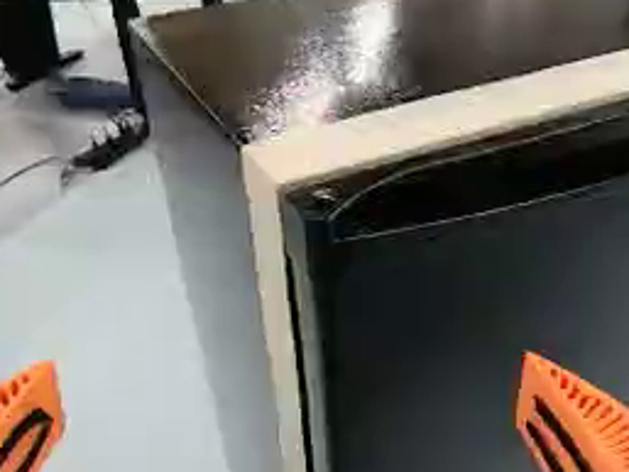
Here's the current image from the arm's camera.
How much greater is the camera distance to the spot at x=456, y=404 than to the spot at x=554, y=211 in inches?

2.0 inches

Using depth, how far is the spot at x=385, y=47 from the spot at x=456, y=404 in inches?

9.8 inches

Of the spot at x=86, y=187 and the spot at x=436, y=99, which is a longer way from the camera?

the spot at x=86, y=187

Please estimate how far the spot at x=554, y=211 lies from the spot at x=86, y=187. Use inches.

77.9 inches

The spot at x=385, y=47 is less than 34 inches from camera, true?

yep

